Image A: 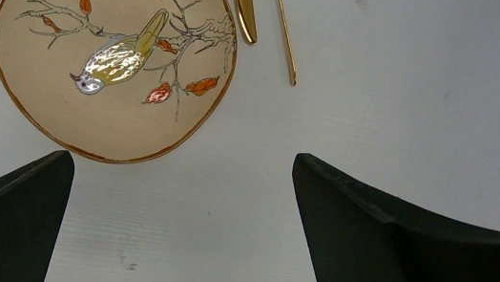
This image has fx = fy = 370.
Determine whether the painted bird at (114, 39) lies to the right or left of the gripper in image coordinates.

Left.

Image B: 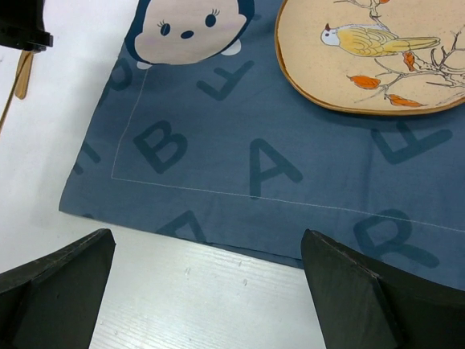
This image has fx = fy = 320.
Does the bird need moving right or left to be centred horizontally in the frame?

Left.

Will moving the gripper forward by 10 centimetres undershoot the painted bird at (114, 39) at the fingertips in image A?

Yes.

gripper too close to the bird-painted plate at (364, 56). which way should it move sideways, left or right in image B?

Left.

